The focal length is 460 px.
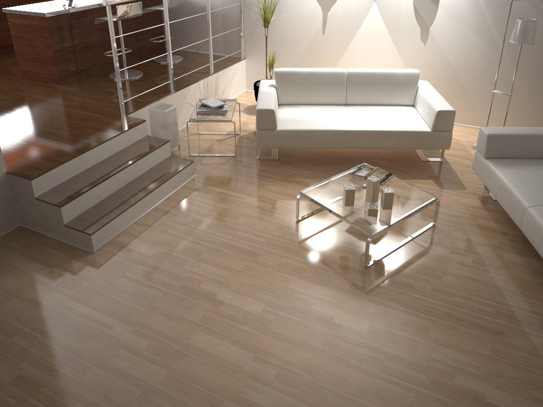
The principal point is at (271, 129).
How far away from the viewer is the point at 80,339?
8.27 ft

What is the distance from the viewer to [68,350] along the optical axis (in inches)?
96.6

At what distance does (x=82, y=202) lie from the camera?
3.35 metres

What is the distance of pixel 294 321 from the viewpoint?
2.63m

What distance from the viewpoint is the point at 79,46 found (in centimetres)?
529

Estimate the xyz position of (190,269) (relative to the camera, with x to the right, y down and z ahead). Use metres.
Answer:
(-0.53, 0.92, 3.04)

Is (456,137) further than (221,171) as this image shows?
Yes

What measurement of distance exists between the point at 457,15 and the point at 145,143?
3.42 m

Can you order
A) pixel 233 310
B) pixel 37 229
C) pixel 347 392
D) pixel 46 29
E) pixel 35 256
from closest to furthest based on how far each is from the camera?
pixel 347 392 → pixel 233 310 → pixel 35 256 → pixel 37 229 → pixel 46 29

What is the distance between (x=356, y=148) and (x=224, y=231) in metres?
1.51

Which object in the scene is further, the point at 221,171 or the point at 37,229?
the point at 221,171

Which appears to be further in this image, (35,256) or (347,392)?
(35,256)

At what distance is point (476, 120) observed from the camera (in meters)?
5.16

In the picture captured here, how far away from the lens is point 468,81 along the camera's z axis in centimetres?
505

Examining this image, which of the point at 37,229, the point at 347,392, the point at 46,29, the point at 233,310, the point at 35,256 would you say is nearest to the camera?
the point at 347,392

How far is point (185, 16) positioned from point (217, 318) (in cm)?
466

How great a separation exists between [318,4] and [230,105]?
5.74 feet

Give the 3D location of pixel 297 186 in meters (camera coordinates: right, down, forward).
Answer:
(0.23, 0.49, 4.01)

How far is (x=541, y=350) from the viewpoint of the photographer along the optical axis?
2.45 m

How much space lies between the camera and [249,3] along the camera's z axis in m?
5.88

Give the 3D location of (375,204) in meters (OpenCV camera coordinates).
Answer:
(0.71, 0.52, 3.17)

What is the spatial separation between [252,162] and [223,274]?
61.7 inches

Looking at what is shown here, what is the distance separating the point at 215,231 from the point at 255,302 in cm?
77
